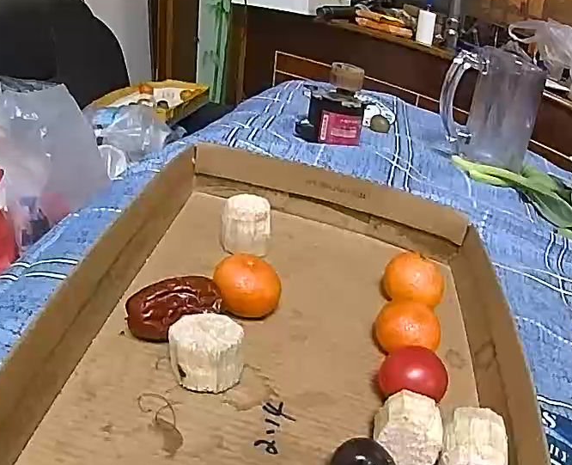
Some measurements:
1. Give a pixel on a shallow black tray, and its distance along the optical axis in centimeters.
I can't tell, because I don't see any shallow black tray.
2. Check whether the camera can see a big date.
Yes
3. Tell me how far into the scene the spot at <102, 225> sits, measured from the camera. (Unit: centimeters) No need to be exact.
The depth is 31cm.
4. Is the distance from the camera to the spot at <395, 269> greater than the distance to the shallow cardboard tray at <53, 345>?
Yes
5. Depth to the tomato, please. (Unit: centimeters) No need to be exact.
22cm.
6. please estimate depth for the spot at <397, 227>
(Unit: centimeters) No need to be exact.
Estimated at 37cm.
